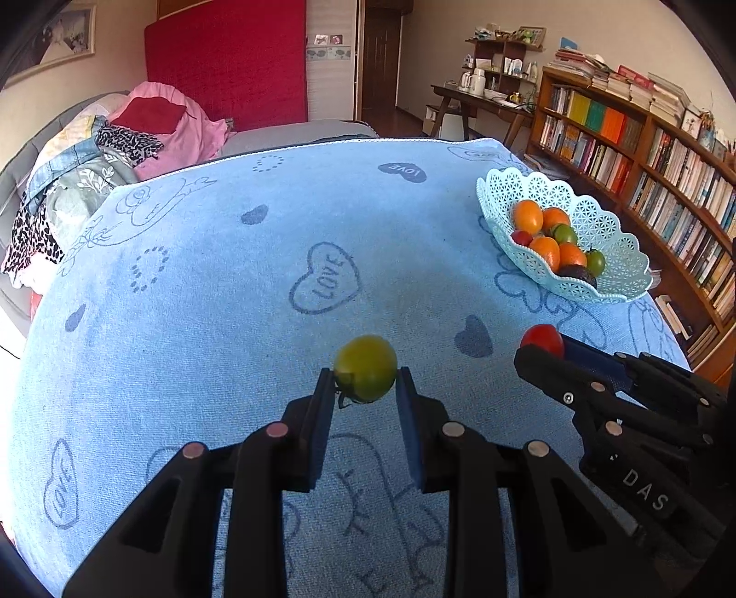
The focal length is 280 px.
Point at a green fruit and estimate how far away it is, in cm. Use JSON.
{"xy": [366, 362], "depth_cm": 11.4}
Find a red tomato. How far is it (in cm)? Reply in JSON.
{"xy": [543, 335], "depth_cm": 12.5}
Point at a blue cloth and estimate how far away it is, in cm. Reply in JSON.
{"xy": [203, 300], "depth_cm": 20.5}
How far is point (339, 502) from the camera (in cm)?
12.7
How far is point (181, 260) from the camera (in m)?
0.233
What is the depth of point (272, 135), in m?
1.632
